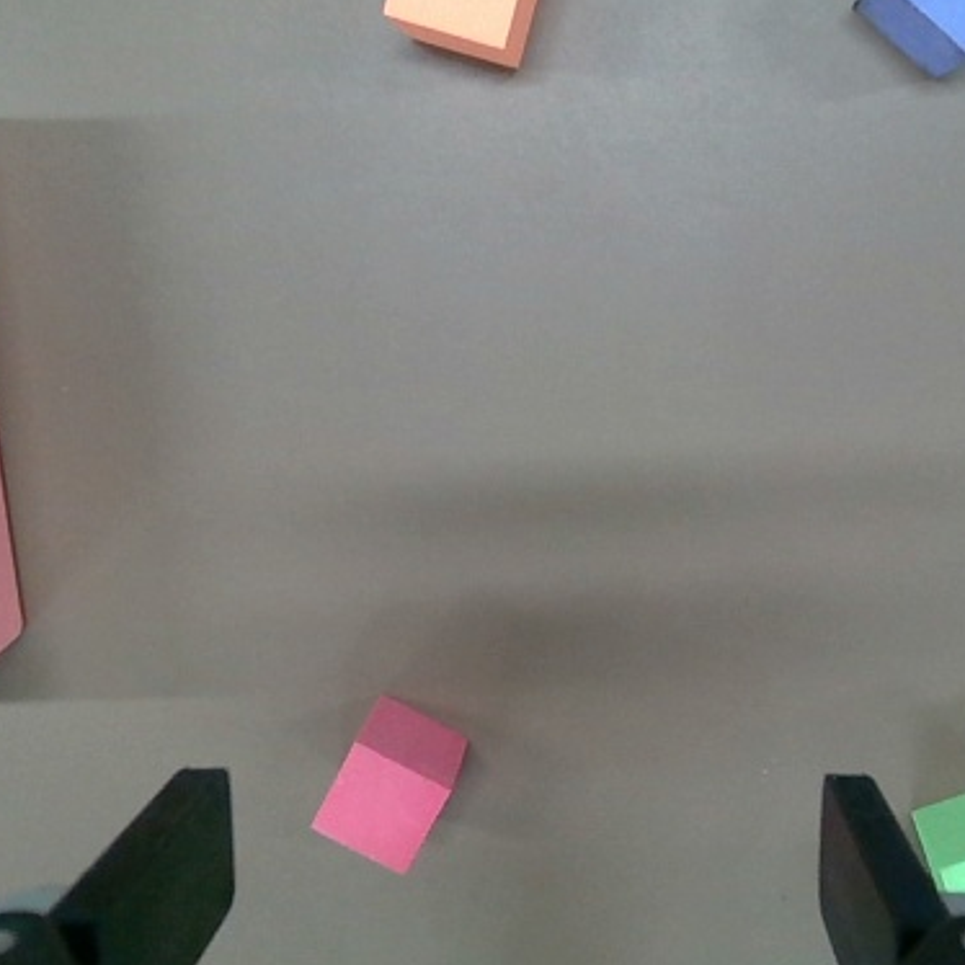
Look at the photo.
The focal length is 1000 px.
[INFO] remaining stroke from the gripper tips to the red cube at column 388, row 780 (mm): 365
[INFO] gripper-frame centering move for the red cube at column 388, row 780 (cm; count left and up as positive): 10.2, -16.7
